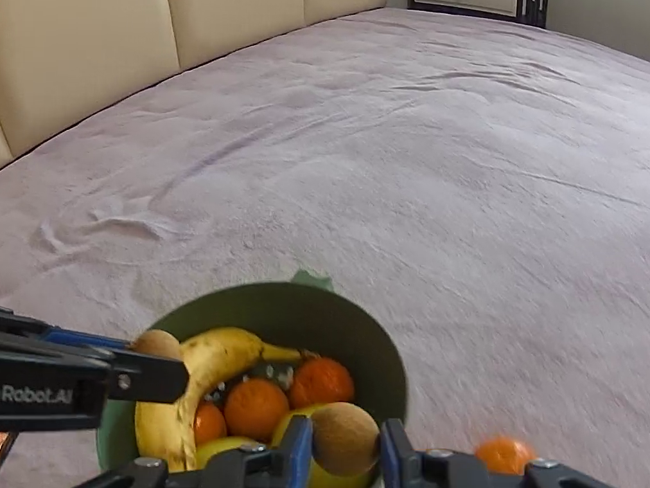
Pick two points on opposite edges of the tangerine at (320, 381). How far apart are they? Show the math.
True size ≈ 4.3 cm
Endpoints: (291, 385), (350, 377)
Size in pixels = √((350 - 291)² + (385 - 377)²) = 60 px
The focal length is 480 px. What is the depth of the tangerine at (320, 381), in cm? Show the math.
Distance from the camera = focal length · true size / size in pixels = 480 · 4.3 / 60 = 34.4 cm
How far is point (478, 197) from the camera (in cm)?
54.3
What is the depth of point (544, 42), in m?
1.11
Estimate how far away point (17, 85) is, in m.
0.70
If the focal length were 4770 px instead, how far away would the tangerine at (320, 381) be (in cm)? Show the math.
Distance from the camera = focal length · true size / size in pixels = 4770 · 4.3 / 60 = 341.9 cm
